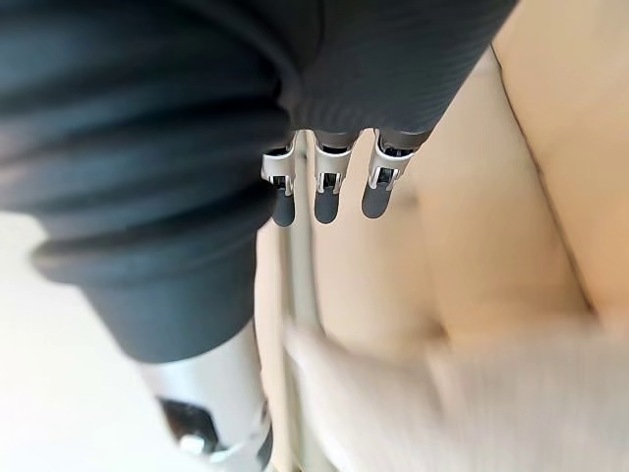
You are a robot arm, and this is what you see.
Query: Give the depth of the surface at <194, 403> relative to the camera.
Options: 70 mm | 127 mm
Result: 70 mm
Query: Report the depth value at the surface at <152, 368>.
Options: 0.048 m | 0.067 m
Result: 0.067 m
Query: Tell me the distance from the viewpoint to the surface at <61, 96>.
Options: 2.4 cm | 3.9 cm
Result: 3.9 cm
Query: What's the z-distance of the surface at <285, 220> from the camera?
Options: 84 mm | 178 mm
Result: 178 mm
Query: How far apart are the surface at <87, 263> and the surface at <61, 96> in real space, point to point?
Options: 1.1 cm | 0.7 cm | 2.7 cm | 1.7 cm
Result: 2.7 cm
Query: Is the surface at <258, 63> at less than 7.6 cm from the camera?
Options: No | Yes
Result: Yes
